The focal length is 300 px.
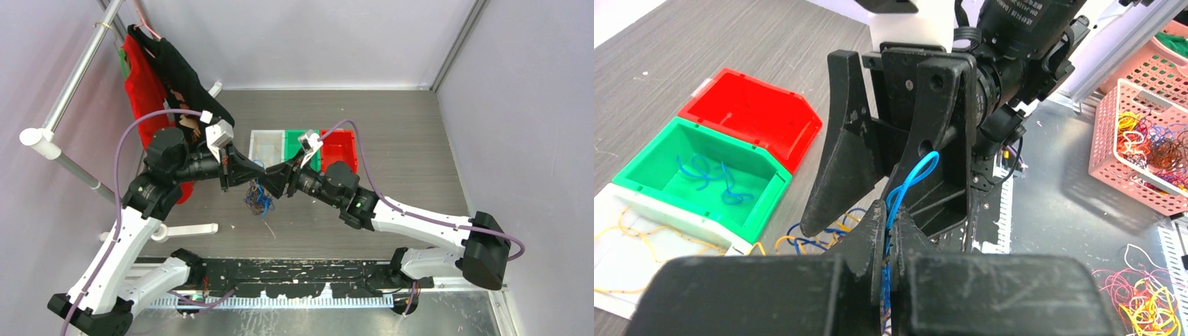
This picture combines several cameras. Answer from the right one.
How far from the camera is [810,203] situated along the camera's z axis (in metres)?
0.193

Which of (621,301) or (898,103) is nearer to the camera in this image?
(898,103)

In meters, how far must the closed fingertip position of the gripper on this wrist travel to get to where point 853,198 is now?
0.074

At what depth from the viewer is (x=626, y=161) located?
1.528 ft

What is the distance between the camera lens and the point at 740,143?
43.8cm

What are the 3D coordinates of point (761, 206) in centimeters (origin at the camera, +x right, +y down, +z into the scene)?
(-18.6, 5.3, 43.3)

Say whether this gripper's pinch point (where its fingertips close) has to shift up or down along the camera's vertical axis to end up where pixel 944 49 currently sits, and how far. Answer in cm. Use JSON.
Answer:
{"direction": "up", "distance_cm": 8.3}

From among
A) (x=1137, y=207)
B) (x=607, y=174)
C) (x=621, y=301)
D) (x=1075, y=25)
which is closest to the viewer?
(x=1075, y=25)

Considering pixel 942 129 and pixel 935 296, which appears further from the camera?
pixel 942 129

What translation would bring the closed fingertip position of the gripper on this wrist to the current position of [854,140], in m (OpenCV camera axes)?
(-0.022, -0.038, 0.054)

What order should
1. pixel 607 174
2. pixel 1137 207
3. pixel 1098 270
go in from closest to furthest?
pixel 607 174, pixel 1098 270, pixel 1137 207

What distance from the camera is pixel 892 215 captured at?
11.9 centimetres

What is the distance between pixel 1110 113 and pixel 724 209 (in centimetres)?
83.1

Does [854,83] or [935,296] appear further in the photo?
[854,83]

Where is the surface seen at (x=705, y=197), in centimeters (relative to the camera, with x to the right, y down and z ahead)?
(-28.5, 4.4, 46.1)

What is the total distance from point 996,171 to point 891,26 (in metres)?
0.506

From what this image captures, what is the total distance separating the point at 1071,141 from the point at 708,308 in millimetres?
829

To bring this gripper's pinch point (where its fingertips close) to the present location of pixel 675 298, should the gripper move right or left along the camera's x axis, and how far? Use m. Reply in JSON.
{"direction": "left", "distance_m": 0.020}

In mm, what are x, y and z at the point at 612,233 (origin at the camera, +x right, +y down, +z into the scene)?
(-359, 82, 386)

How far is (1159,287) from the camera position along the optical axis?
1.818ft

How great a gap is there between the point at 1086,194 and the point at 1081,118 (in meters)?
0.237

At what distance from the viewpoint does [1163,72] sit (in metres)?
0.742

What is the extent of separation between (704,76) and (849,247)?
63.9cm

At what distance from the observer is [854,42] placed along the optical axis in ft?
2.397

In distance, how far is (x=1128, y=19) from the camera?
65.2 centimetres

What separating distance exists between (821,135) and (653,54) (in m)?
0.364

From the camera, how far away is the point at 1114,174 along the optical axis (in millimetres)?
637
